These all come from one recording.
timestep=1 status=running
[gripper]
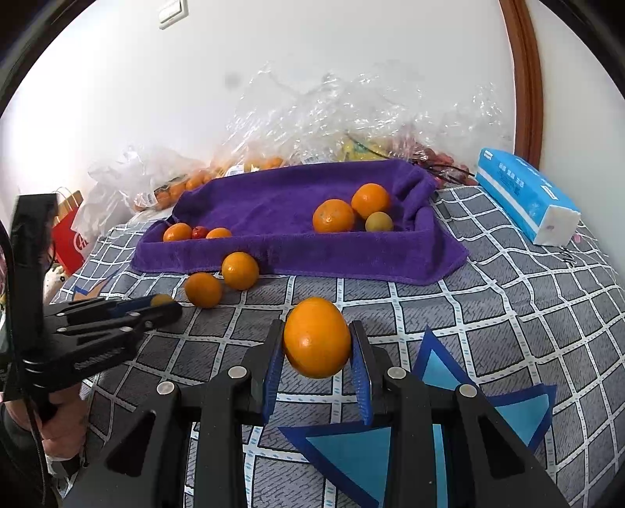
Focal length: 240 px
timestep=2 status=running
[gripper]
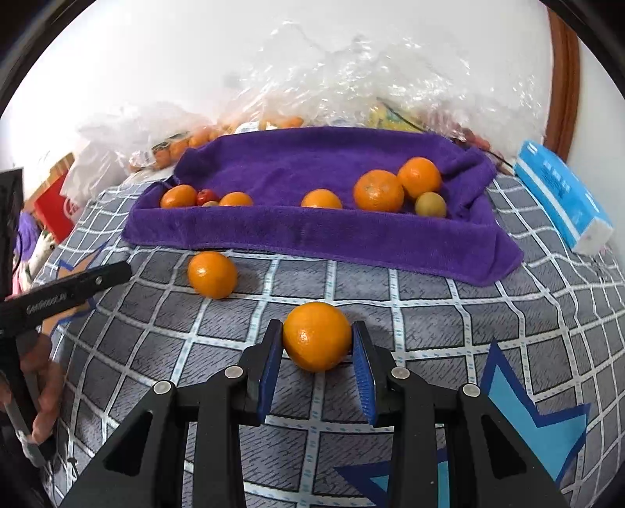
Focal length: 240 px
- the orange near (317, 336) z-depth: 10.4 cm
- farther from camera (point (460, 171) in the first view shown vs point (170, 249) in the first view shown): Point (460, 171) in the first view shown
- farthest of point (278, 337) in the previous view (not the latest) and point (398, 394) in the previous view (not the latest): Point (278, 337) in the previous view (not the latest)
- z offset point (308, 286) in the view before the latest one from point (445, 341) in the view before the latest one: 6.6 cm
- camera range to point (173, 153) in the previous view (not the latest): 39.8 cm
